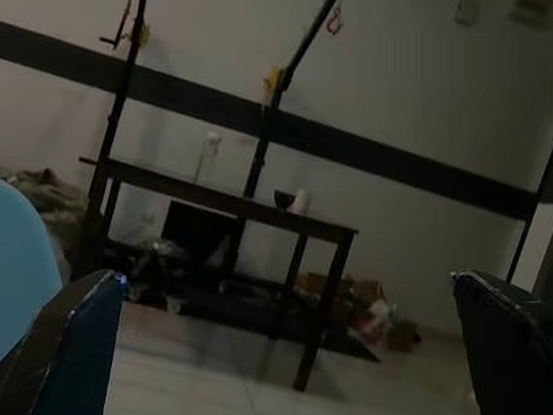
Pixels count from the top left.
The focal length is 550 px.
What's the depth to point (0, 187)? Approximately 36 cm.
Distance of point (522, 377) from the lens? Approximately 8 cm.
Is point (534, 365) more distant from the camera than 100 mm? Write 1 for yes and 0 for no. 0
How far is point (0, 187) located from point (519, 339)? Approximately 36 cm.
